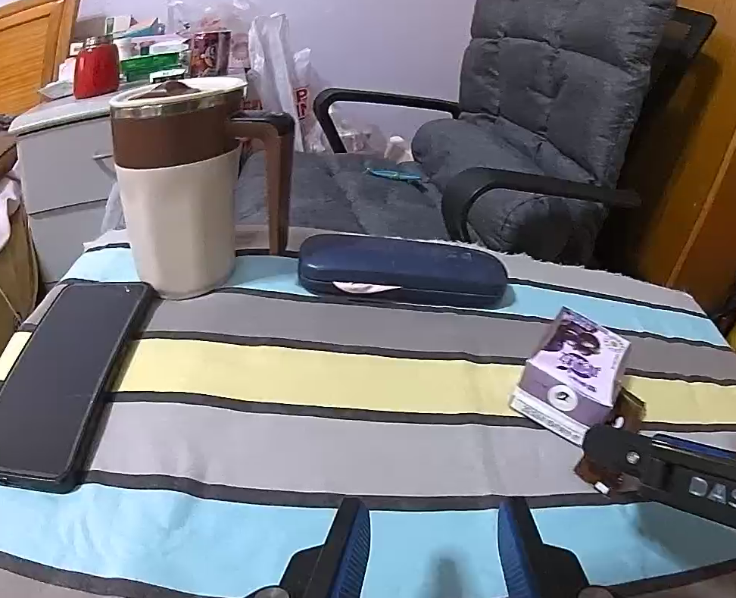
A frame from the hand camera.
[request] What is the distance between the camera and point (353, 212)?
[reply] 56.5 cm.
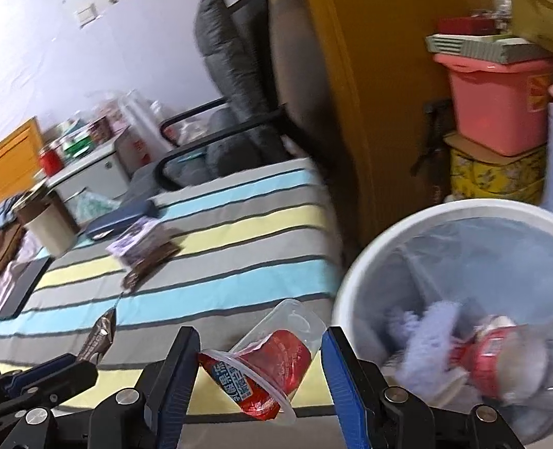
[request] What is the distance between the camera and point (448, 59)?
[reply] 51.7 cm.
